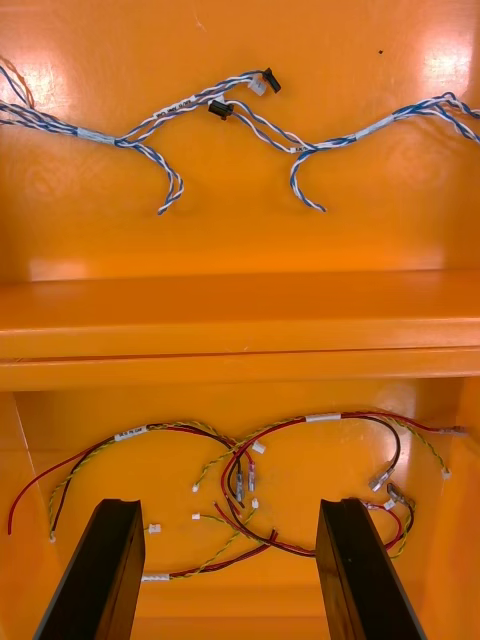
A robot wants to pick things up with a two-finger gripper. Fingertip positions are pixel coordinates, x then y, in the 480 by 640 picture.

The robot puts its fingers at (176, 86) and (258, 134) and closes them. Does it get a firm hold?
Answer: Yes

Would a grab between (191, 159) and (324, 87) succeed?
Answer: No

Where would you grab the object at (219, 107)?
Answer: [[178, 135], [309, 52]]

